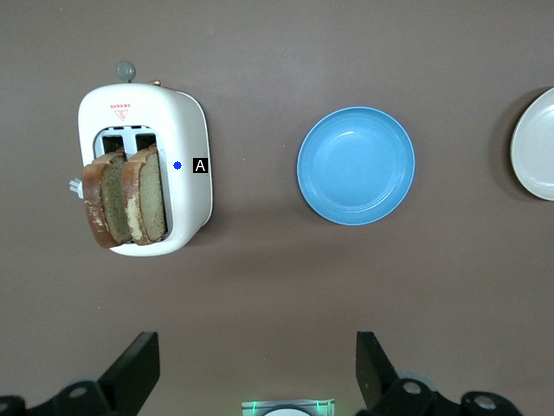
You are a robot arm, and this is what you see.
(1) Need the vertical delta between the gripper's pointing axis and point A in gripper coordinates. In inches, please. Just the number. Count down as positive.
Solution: -3.8
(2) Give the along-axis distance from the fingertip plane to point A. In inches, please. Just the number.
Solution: 10.6
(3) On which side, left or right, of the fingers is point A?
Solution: left
